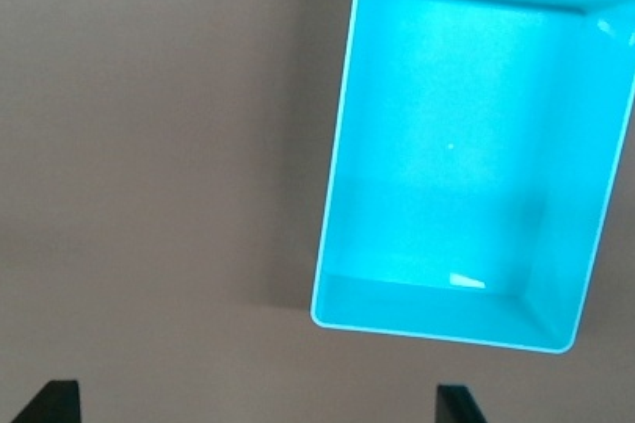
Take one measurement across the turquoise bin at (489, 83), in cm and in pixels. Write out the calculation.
Physical size ≈ 25.2 cm
Edges: (335, 138), (613, 176)
Apparent size = √((613 − 335)² + (176 − 138)²) = 281 px
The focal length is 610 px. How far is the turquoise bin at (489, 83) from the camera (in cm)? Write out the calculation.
Depth = focal length × physical size ÷ apparent size = 610 × 25.2 ÷ 281 = 54.7 cm
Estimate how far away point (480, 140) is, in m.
0.604
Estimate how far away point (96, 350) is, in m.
0.664
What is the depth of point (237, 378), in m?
0.670
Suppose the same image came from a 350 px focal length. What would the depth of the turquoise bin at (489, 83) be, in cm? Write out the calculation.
Depth = focal length × physical size ÷ apparent size = 350 × 25.2 ÷ 281 = 31.4 cm
